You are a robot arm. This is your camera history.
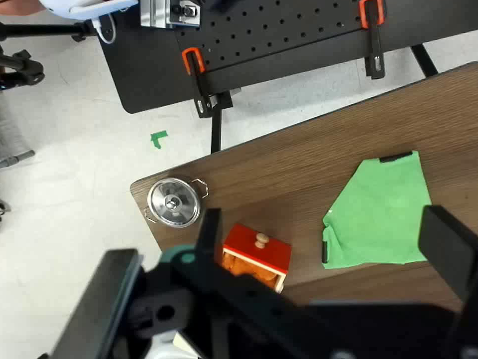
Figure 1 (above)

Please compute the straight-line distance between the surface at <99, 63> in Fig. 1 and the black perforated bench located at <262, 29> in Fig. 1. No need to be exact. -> Around 1.11 m.
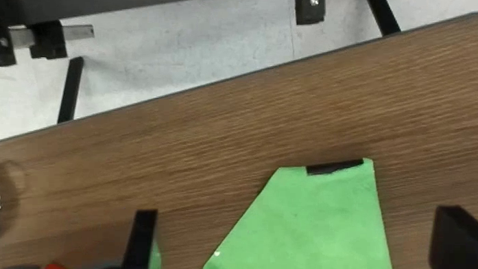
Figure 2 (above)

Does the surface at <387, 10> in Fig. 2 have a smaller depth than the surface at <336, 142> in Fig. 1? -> No.
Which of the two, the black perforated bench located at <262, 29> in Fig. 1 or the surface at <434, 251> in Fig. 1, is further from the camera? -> The black perforated bench located at <262, 29> in Fig. 1.
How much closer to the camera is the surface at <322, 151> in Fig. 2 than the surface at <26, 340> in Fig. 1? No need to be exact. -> 1.81 m.
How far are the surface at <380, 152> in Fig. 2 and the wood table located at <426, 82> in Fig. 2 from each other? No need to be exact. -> Around 0.07 m.
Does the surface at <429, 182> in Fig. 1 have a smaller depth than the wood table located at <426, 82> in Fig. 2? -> No.
